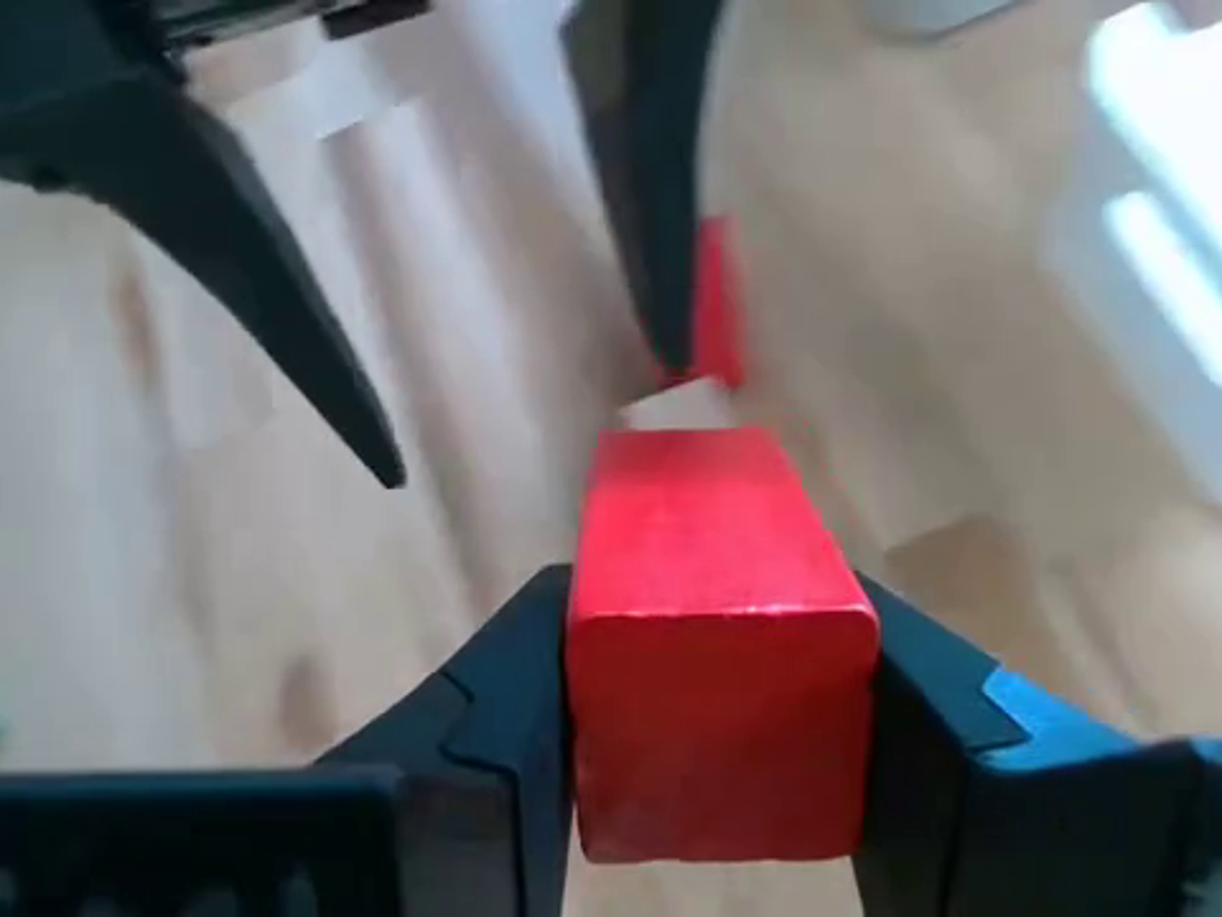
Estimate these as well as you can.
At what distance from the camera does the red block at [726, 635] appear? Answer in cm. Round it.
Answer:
roughly 8 centimetres
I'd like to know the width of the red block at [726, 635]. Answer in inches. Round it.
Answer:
roughly 1 inch
